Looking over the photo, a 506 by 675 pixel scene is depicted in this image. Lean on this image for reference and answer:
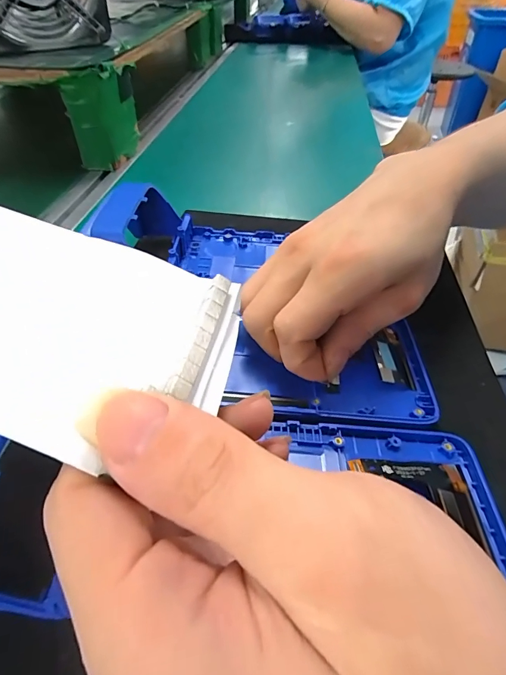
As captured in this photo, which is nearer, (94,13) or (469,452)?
(469,452)

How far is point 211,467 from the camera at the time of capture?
0.083 metres

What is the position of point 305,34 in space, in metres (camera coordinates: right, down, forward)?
(0.145, -0.842, 1.004)

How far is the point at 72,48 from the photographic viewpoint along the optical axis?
419 mm

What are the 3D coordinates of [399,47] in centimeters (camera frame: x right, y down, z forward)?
(38.0, -75.9, 96.1)

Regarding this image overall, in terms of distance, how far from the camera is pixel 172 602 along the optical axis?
7.6 centimetres

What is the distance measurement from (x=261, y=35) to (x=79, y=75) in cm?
93.5

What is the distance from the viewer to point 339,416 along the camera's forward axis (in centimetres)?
19.7

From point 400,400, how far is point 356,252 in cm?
8.4

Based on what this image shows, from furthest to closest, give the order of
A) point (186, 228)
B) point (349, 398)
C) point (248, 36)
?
point (248, 36) > point (186, 228) > point (349, 398)

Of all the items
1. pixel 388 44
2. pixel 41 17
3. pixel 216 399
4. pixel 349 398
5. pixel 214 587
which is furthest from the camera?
pixel 388 44

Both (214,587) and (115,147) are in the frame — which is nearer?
(214,587)

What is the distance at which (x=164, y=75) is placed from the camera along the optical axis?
2.520 feet

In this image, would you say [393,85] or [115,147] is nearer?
[115,147]

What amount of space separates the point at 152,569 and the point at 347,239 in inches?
5.91

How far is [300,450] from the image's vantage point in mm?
189

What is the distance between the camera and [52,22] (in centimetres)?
39.7

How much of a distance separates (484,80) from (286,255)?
2.745 m

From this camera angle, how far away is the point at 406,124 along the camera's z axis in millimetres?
1227

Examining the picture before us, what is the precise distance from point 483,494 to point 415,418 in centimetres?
3.9

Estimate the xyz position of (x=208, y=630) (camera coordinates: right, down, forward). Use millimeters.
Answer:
(-8, 51, 74)

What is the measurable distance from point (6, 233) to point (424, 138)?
1.437 m

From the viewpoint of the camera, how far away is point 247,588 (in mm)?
80
